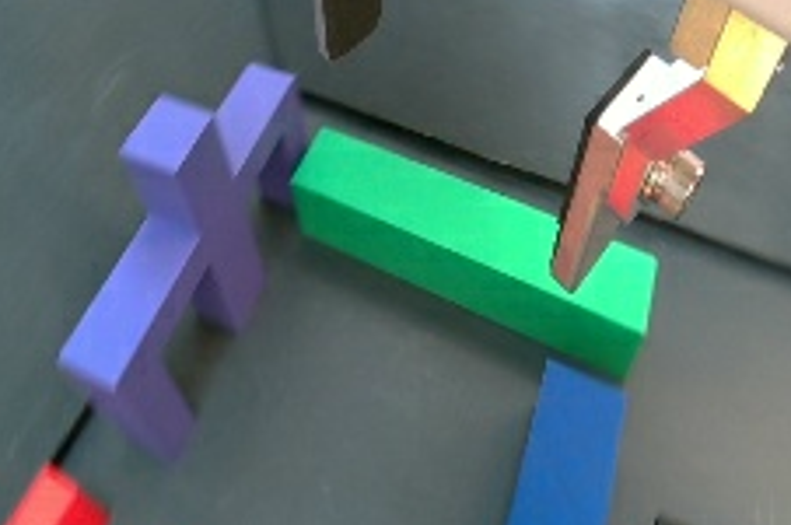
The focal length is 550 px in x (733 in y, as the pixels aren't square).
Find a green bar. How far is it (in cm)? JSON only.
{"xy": [484, 250], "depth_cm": 28.8}
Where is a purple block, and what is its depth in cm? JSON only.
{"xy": [194, 169], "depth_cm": 24.5}
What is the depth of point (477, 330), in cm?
30.8
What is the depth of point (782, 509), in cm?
25.7
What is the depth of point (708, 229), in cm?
32.2
